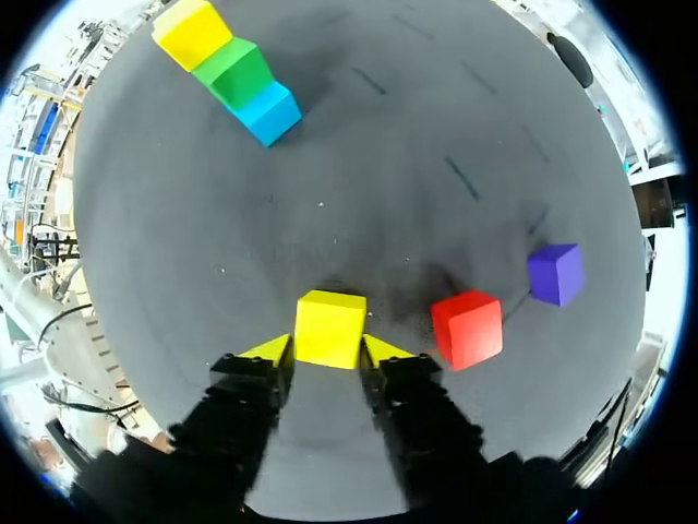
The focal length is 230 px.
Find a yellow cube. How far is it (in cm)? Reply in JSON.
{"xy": [331, 319], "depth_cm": 9.6}
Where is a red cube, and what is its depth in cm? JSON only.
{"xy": [466, 319], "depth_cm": 9.1}
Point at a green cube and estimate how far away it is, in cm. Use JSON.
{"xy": [236, 73], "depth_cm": 7.8}
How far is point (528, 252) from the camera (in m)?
0.11
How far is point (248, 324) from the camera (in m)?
0.14
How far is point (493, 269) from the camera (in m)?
0.12
